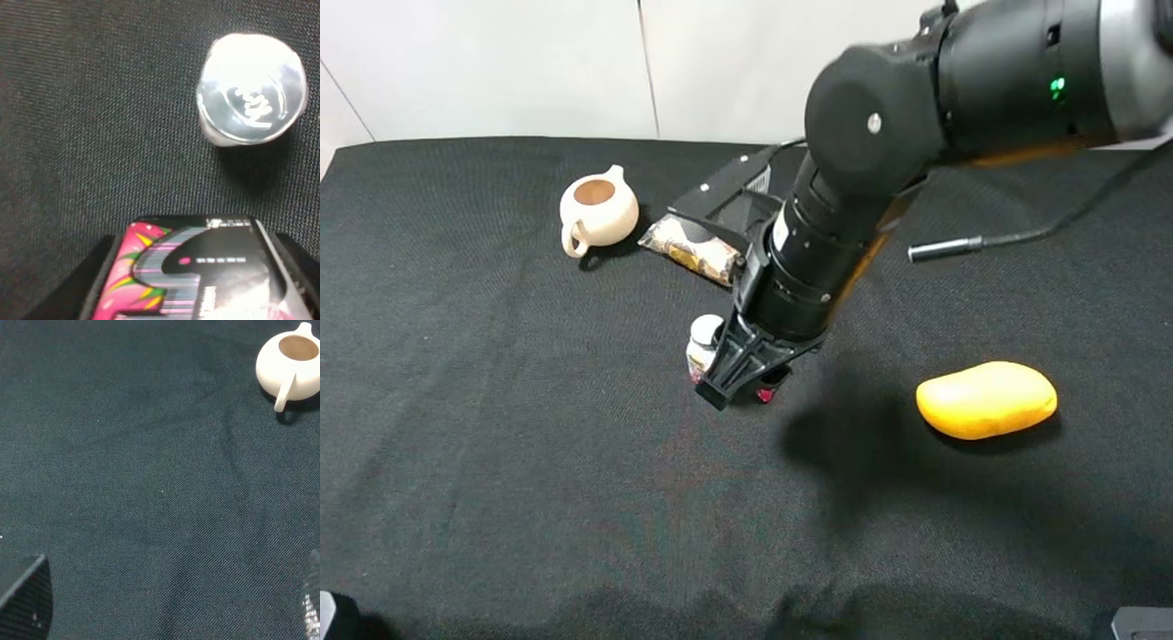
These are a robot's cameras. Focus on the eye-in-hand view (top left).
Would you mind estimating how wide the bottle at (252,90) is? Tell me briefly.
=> Just about 37 millimeters.
